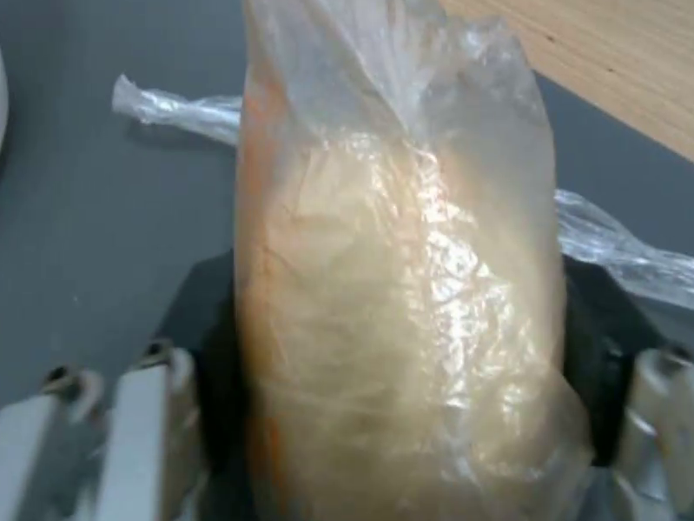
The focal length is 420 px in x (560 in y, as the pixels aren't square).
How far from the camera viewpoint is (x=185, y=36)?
172 mm

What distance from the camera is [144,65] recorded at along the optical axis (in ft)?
0.532

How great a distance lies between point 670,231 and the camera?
0.143 meters

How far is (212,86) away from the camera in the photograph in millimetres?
161

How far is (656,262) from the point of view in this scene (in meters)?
0.137

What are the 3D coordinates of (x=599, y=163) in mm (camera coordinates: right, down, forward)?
(96, -28, 157)

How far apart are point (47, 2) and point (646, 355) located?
0.748ft

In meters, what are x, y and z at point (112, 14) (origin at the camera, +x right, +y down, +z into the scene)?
(-0.097, -0.076, 0.175)

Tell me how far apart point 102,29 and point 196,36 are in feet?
0.122

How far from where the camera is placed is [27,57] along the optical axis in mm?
161

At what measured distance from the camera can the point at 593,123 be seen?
0.547 ft

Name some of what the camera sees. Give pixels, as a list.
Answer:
- bag (399, 292)

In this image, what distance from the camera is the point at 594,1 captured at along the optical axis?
22.9 cm
